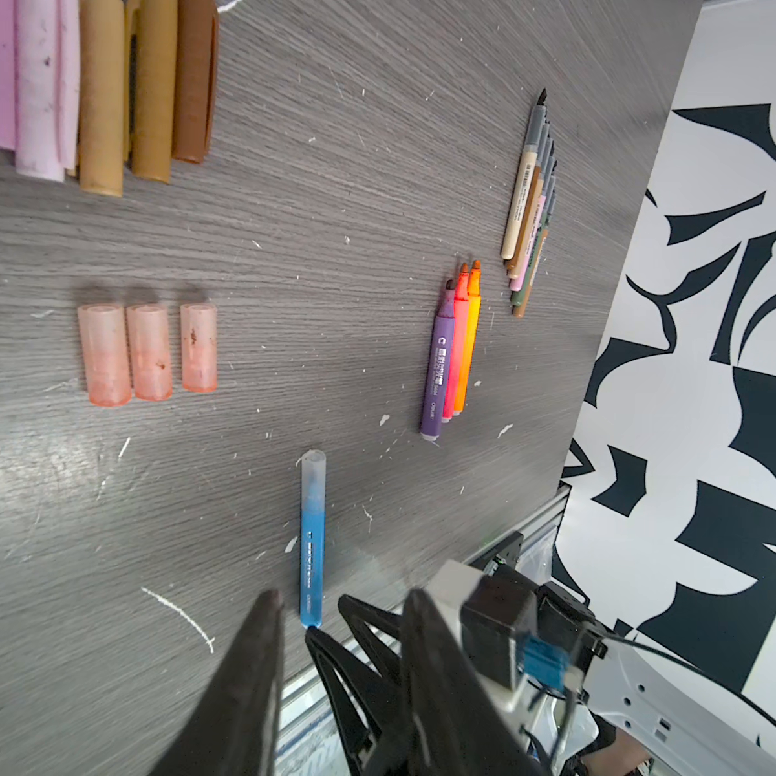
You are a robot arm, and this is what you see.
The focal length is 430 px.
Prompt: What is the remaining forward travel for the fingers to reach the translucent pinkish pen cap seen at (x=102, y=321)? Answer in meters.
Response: Approximately 0.090 meters.

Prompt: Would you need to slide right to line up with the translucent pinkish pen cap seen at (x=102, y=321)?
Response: Nope.

